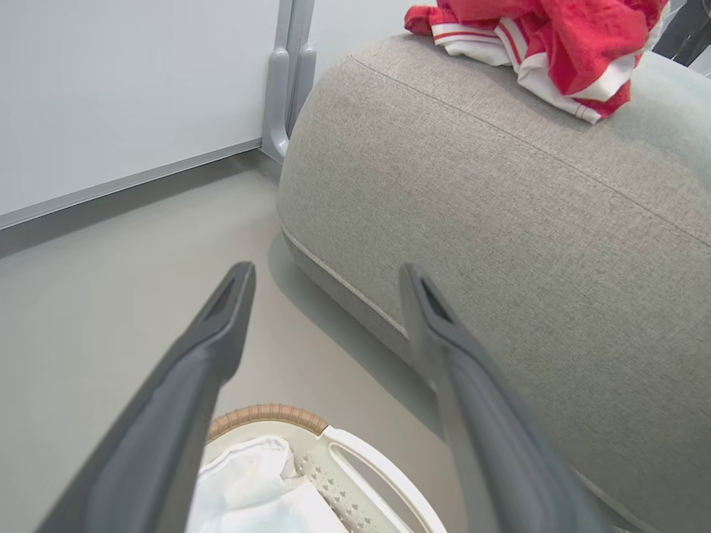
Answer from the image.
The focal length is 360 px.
Between point 450,158 and the wall at 28,111, the distance is 44.3 cm.
Point 352,26 and point 579,250 sit about 63.4 cm from each other.
Given the wall at 28,111 and point 579,250, the farther one from the lens is the wall at 28,111.
The straight-line distance between point 648,317 and point 525,235 is 9.4 cm.
Measured from the camera, point 39,255 is 43.8 cm away.
Point 450,158 appears at a camera distance of 29.4 cm.
